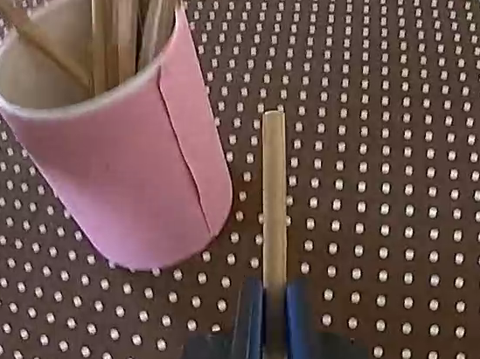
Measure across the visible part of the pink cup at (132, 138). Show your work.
Physical size: about 8.4 cm
Edge pixels: (34, 165), (212, 118)
Apparent size = sqrt((212 - 34)^2 + (165 - 118)^2) = 184 px
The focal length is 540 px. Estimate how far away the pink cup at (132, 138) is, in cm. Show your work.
Distance from the camera = focal length * physical size / apparent size = 540 * 8.4 / 184 = 24.7 cm
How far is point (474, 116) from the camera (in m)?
0.301
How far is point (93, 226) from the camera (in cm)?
25.0
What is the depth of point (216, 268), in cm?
26.1
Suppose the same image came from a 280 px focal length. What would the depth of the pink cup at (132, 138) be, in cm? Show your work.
Distance from the camera = focal length * physical size / apparent size = 280 * 8.4 / 184 = 12.8 cm
